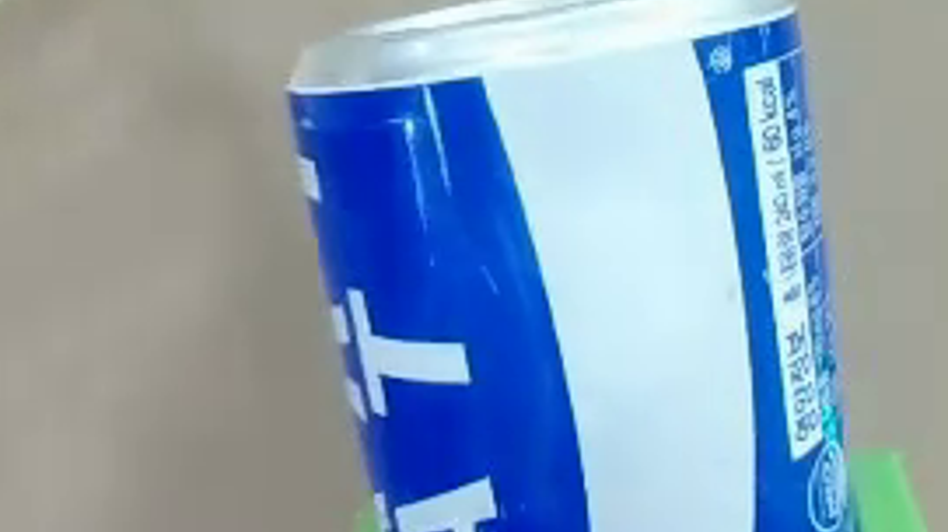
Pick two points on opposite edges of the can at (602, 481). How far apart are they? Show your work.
Real size ~ 4.4 cm
Edge pixels: (381, 513), (845, 447)
Size in the image = sqrt((845 - 381)**2 + (513 - 447)**2) = 469 px
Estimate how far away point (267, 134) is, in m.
0.365
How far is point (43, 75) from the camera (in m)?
0.345
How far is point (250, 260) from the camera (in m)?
0.362
